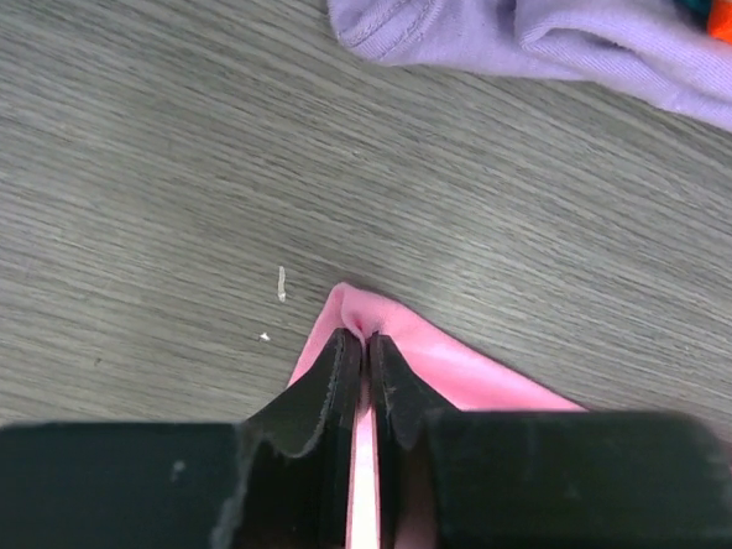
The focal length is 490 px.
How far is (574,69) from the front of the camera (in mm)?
127

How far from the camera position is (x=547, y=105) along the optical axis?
14.7cm

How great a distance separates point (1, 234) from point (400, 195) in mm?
111

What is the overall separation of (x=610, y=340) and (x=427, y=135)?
0.325 ft

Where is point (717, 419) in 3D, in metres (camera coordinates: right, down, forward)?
(0.140, 0.058, 0.189)

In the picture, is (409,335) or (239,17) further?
(409,335)

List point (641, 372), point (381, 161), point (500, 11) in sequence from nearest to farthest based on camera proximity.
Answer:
point (500, 11) < point (381, 161) < point (641, 372)

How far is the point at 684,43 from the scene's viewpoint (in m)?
0.114

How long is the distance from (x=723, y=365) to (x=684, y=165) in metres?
0.082

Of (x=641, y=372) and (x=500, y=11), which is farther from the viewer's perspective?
(x=641, y=372)

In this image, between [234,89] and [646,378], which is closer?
[234,89]

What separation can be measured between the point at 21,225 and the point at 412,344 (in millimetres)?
117

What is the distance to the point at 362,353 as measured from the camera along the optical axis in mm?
142

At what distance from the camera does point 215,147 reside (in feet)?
0.445

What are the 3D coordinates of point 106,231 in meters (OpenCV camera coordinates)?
(-0.073, -0.012, 0.136)

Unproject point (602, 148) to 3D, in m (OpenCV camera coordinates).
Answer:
(0.076, -0.040, 0.153)

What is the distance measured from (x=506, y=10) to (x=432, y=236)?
6.4 cm

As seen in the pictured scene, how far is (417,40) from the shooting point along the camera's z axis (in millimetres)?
123

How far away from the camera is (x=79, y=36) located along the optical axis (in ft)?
0.407

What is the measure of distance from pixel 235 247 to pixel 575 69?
0.106 meters

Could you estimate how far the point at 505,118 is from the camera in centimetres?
14.6

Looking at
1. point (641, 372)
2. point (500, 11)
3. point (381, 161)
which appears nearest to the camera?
point (500, 11)

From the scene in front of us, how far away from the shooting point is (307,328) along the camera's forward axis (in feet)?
0.501
